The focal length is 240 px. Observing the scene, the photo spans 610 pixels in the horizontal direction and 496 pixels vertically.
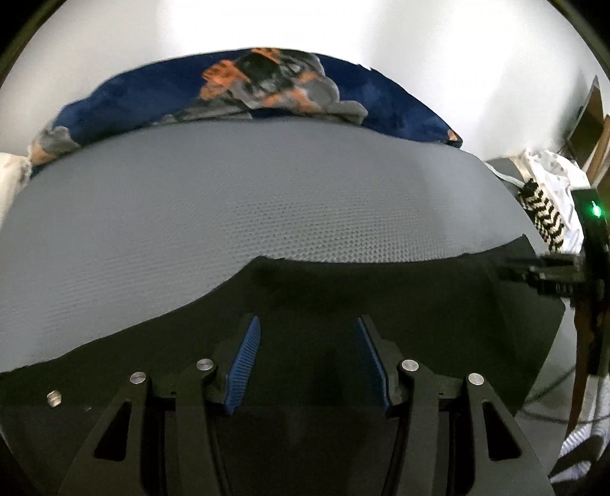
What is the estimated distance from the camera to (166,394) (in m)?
0.063

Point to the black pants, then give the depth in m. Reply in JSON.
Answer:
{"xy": [343, 298], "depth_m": 0.174}

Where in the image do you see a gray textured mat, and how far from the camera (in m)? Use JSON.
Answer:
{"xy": [228, 198], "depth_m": 0.227}

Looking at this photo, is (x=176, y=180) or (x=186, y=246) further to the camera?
(x=176, y=180)

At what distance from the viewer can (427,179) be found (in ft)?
1.133

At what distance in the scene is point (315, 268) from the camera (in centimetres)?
18.7

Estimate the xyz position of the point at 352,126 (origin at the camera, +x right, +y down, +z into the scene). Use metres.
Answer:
(0.092, -0.253, 0.394)

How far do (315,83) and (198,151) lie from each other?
0.222 meters

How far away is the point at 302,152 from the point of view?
0.303 meters

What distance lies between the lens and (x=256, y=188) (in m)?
0.243

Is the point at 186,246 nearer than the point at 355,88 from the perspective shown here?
Yes

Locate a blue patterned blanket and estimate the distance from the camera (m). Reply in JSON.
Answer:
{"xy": [152, 99], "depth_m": 0.246}

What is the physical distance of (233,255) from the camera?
0.191 m

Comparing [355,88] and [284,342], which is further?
[355,88]

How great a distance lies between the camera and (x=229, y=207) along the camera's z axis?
220 mm

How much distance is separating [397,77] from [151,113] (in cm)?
52.0

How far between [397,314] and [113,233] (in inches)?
10.73

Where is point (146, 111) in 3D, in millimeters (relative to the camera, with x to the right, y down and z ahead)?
(-255, -237, 259)

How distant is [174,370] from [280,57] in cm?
43.2

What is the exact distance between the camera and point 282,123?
350 millimetres
